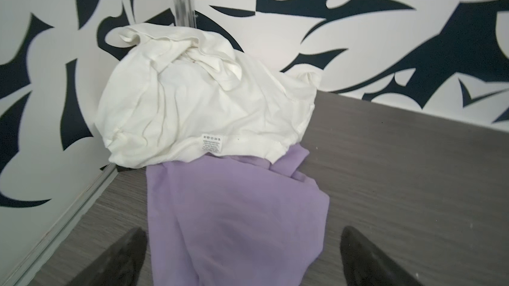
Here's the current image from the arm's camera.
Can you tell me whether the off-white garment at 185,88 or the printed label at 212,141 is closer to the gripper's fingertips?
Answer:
The printed label.
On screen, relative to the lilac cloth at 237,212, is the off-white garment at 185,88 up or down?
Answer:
Up.
